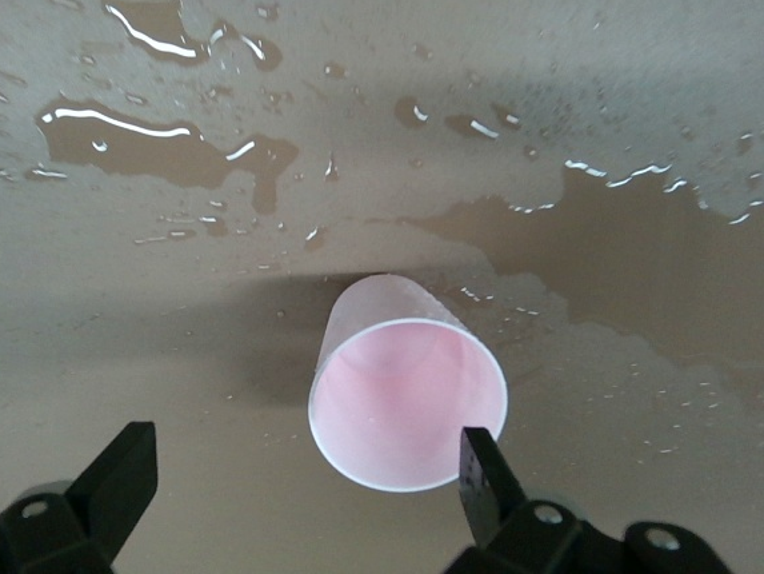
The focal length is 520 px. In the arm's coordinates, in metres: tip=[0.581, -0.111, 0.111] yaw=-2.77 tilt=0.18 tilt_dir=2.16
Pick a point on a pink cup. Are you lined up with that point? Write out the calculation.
Pink cup: pixel (380, 366)
Spot straight below the gripper: (311, 387)
Error right in the image ≈ 0.037 m
Error up in the image ≈ -0.027 m (as if seen from straight overhead; perspective puts the point's pixel above the landing spot)
Image right, in the arm's axes = (cos(yaw), sin(yaw)) = (cos(-2.77), sin(-2.77)) = (-0.932, -0.363)
Image up, in the arm's axes = (-sin(yaw), cos(yaw)) = (0.363, -0.932)
Move = error right · image right + error up · image up = 0.037 · (-0.932, -0.363) + (-0.027) · (0.363, -0.932) = (-0.044, 0.012) m
New position = tip + move = (0.581, -0.111) + (-0.044, 0.012) = (0.537, -0.099) m
Length of the move = √((-0.044)² + 0.012²) = 0.046 m
Lined up (within 0.02 m)? 0.046 ≥ 0.02, so no
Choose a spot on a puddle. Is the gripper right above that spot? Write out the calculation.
Puddle: pixel (84, 132)
Spot straight below the gripper: (311, 387)
Error right in the image ≈ -0.105 m
Error up in the image ≈ 0.100 m
Image right, in the arm's axes = (cos(yaw), sin(yaw)) = (cos(-2.77), sin(-2.77)) = (-0.932, -0.363)
Image up, in the arm's axes = (-sin(yaw), cos(yaw)) = (0.363, -0.932)
Move = error right · image right + error up · image up = -0.105 · (-0.932, -0.363) + 0.100 · (0.363, -0.932) = (0.134, -0.055) m
New position = tip + move = (0.581, -0.111) + (0.134, -0.055) = (0.715, -0.166) m
Length of the move = √(0.134² + (-0.055)²) = 0.145 m
Lined up (within 0.02 m)? 0.145 ≥ 0.02, so no
